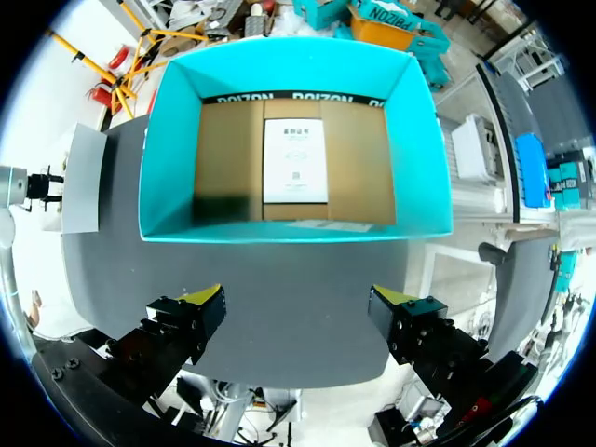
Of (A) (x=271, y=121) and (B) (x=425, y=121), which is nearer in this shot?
(B) (x=425, y=121)

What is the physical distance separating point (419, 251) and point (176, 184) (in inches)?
18.87

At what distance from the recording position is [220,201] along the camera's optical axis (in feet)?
1.124

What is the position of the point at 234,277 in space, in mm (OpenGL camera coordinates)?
(-123, -107, -348)

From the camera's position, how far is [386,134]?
1.127ft

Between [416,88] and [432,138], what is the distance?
91 millimetres

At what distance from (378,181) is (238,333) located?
16.38 inches

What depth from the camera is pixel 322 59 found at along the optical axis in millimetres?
231

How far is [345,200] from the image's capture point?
0.347 meters

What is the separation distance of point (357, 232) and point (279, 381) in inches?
16.11

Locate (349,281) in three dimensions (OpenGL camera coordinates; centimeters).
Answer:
(9.5, -11.6, -35.3)

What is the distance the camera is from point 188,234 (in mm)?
225

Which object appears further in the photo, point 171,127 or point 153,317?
point 171,127

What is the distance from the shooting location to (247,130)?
34.1cm

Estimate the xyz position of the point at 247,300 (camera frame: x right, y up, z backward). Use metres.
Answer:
(-0.100, -0.154, -0.349)

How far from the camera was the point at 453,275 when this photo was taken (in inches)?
38.56

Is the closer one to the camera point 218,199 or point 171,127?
point 171,127

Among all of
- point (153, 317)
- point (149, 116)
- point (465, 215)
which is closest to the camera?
point (153, 317)

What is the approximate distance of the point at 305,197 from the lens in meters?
0.348

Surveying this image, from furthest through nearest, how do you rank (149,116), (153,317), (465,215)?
(465,215)
(149,116)
(153,317)

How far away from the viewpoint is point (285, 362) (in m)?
0.353

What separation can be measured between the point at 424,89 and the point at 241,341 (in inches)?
22.41

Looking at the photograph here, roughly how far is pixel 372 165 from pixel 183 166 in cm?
34.7
